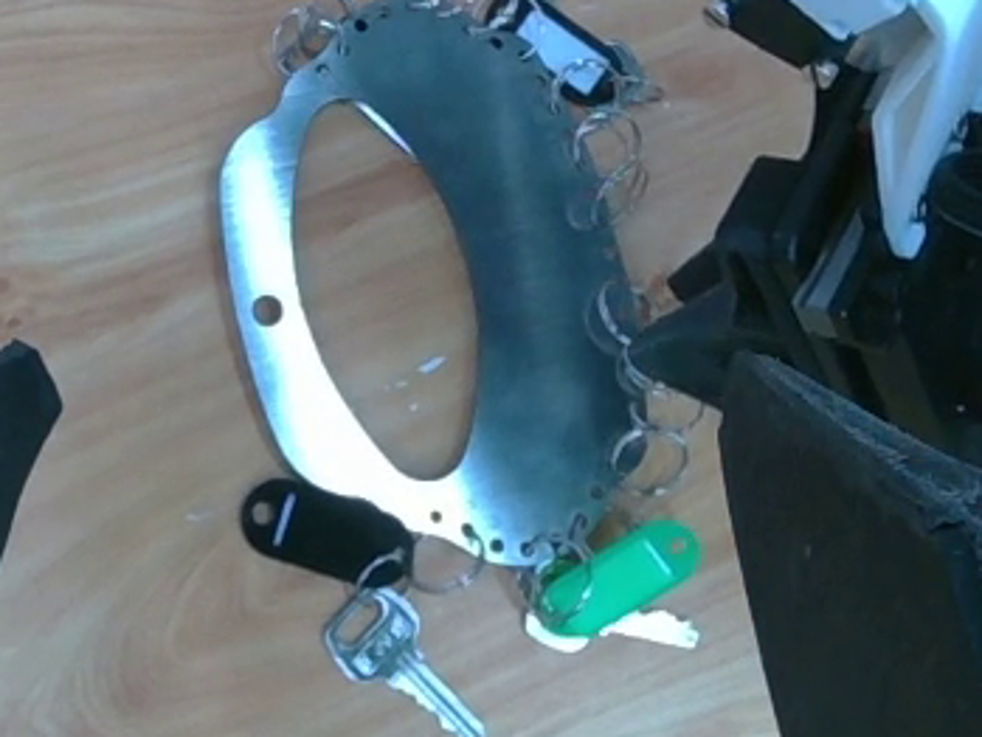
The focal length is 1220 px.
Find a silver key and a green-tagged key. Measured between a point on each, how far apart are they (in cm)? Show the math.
Silver key: pixel (378, 656), depth ≈ 33.4 cm
Green-tagged key: pixel (642, 566), depth ≈ 33.5 cm
Difference across the image ≈ 7.7 cm
Depth difference = 33.5 - 33.4 = 0.1 cm
Total distance = √(difference across the image² + depth difference²) = √(7.7² + 0.1²) = 7.7 cm
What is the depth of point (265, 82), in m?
0.367
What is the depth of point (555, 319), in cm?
36.4
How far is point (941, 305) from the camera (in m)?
0.224
